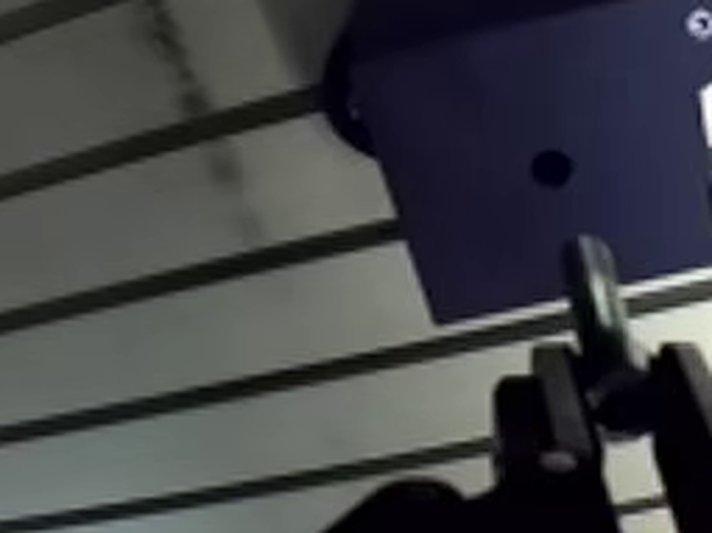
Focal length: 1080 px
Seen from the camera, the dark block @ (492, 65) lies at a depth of 0.227 meters.
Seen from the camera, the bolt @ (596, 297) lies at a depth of 0.188 meters.
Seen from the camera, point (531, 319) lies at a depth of 0.355 meters.
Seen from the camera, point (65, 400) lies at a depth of 0.387 meters.
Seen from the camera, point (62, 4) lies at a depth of 0.303 meters.
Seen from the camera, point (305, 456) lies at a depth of 0.396 meters.
